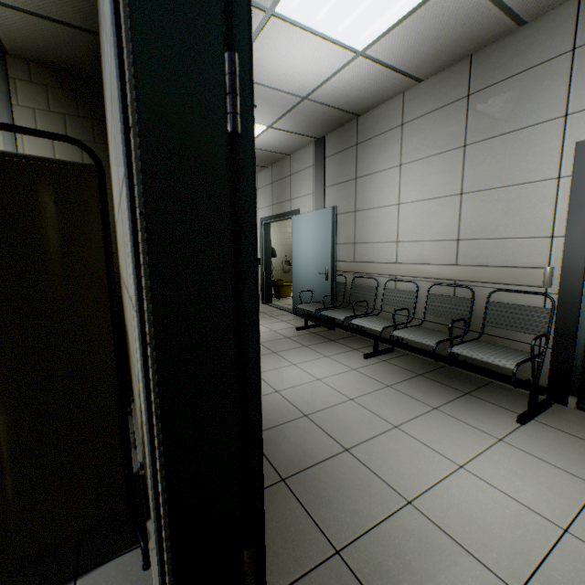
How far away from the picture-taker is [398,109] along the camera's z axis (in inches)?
147

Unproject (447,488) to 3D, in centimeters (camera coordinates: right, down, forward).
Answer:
(88, 112, 167)

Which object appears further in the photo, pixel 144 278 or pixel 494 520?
pixel 494 520

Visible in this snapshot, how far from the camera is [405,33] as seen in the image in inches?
104

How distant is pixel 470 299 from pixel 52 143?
4767 millimetres

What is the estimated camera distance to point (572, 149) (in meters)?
2.38

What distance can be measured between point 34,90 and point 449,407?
5.10 m

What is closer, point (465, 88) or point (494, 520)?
point (494, 520)

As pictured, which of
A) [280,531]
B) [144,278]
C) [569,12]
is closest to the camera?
[144,278]

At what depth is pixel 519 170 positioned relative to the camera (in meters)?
2.69

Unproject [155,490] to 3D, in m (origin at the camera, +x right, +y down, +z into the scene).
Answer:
(-0.37, 0.53, 0.78)

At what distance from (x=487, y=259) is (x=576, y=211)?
2.48 feet

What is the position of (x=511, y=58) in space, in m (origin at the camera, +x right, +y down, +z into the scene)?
(2.00, -2.14, 2.68)

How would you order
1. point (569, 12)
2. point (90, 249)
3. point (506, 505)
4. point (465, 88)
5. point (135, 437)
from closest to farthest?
point (90, 249)
point (506, 505)
point (135, 437)
point (569, 12)
point (465, 88)

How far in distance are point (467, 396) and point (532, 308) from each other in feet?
3.22

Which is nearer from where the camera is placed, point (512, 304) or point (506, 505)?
point (506, 505)

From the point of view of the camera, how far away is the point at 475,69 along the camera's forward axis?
294 cm

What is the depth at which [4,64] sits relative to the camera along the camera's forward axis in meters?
2.86

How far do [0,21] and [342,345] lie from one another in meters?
4.73

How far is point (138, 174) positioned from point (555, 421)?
10.5ft

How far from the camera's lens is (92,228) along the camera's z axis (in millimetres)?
1169

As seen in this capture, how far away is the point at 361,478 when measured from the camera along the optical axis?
1.75m

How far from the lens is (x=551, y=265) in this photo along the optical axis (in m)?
2.55
